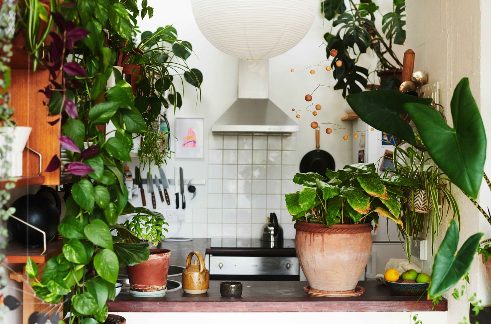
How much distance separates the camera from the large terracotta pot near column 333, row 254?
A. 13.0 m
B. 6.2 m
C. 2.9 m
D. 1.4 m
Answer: C.
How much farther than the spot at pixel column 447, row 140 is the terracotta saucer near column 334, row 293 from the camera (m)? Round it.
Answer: 0.5 m.
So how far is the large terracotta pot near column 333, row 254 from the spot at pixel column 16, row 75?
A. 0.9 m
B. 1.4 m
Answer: B.
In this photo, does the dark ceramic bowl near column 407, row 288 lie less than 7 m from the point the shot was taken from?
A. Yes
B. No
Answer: A.
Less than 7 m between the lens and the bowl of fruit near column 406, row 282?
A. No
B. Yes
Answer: B.
